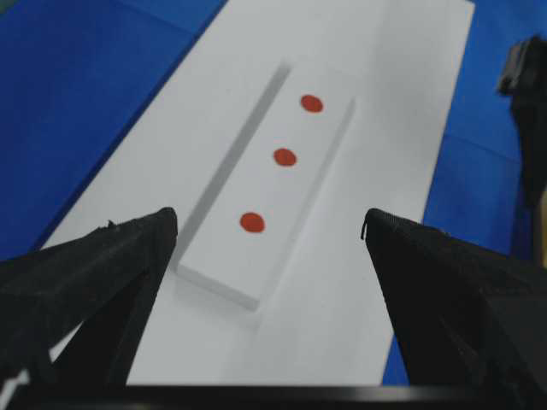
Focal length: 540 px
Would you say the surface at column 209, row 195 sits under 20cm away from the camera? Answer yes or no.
no
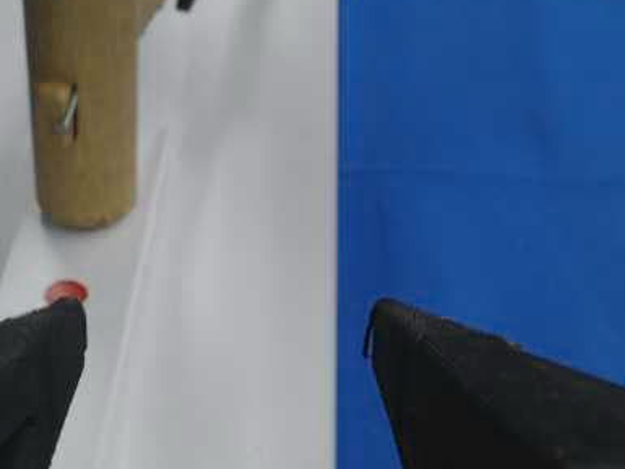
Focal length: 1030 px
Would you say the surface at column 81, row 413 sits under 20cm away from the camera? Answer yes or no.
no
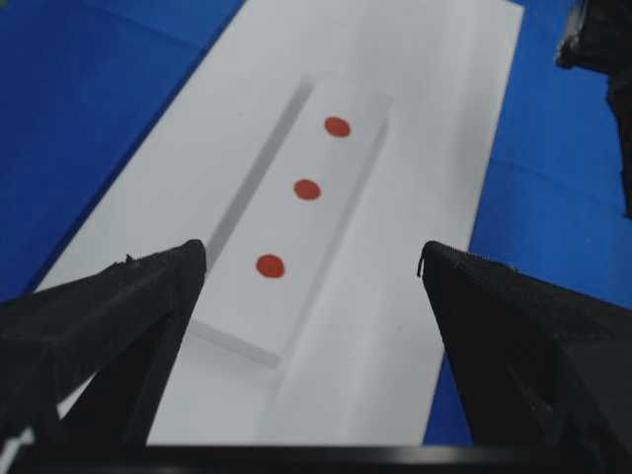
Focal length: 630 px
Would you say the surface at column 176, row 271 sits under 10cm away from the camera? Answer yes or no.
no
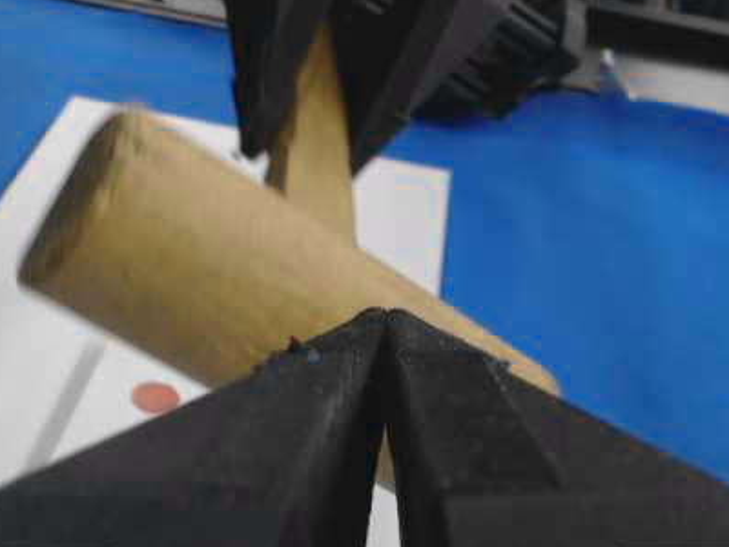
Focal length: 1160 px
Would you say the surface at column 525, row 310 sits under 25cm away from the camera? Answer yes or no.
no
